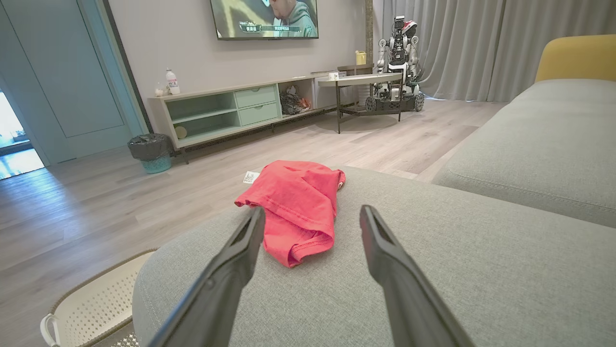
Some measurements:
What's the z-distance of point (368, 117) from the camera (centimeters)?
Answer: 255 centimetres
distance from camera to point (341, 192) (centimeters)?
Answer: 45 centimetres
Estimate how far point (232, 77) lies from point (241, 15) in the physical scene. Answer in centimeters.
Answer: 49 centimetres
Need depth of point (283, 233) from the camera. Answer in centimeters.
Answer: 33 centimetres
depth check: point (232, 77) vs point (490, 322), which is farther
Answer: point (232, 77)
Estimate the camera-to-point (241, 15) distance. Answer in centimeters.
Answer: 188 centimetres
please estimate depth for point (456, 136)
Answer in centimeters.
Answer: 171 centimetres
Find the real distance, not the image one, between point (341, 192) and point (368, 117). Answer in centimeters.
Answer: 228 centimetres
